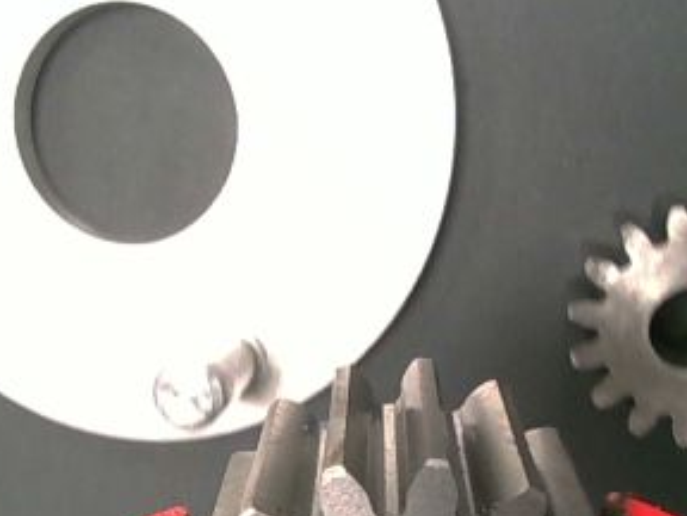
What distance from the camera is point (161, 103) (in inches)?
7.63

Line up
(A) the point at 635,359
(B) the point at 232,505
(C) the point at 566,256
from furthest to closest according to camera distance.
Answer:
(C) the point at 566,256 → (A) the point at 635,359 → (B) the point at 232,505

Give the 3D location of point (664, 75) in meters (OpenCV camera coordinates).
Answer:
(0.059, -0.034, 0.175)

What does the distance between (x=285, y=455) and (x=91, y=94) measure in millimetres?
128

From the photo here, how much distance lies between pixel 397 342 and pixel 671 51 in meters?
0.076

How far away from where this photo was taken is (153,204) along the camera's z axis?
197 mm

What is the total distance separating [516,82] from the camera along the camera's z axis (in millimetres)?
180

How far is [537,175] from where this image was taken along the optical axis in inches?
7.16

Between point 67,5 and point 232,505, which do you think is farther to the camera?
point 67,5

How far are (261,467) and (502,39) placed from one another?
4.66 inches

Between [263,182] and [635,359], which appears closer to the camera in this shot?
[635,359]

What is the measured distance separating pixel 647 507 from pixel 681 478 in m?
0.106

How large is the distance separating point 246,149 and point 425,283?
0.148 feet

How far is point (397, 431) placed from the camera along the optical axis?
0.092 m

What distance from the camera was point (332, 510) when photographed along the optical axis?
79 millimetres

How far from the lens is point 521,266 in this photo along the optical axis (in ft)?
0.606

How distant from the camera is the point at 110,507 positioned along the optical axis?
210 millimetres

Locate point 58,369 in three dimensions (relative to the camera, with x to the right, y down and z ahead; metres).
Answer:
(-0.063, 0.025, 0.200)

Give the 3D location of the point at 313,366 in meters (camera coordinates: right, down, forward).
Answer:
(-0.006, 0.023, 0.189)

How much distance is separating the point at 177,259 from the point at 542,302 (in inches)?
2.95

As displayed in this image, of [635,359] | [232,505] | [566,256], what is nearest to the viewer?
[232,505]

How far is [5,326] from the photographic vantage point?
201mm
